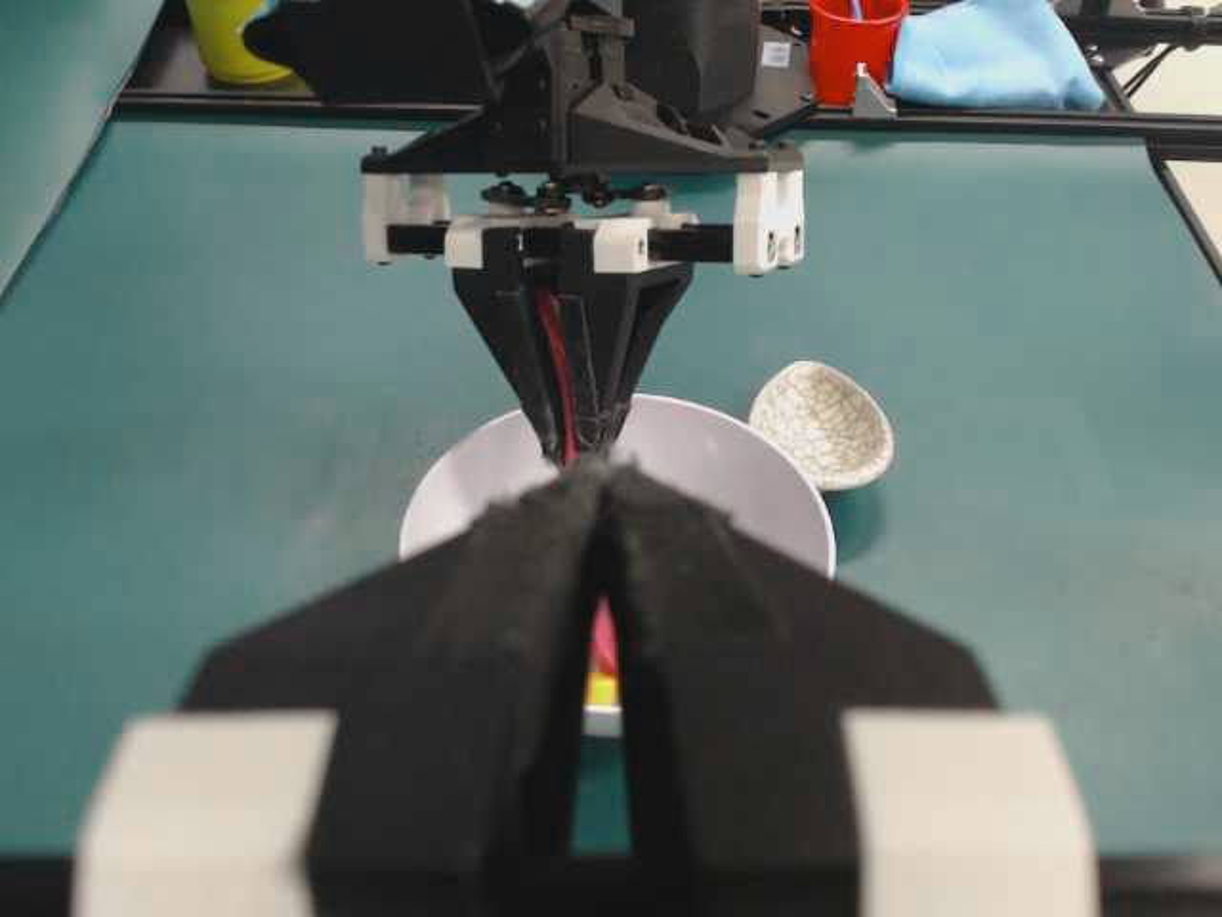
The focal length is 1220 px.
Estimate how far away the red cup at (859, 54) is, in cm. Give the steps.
True size ≈ 5.2 cm
Edges: (810, 54), (892, 54)
Apparent size = 892 − 810 = 82 px
Distance = focal length × true size / apparent size = 1220 × 5.2 / 82 = 77.4 cm
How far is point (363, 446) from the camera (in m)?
0.536
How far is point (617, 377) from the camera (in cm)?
35.1
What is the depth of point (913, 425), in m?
0.548
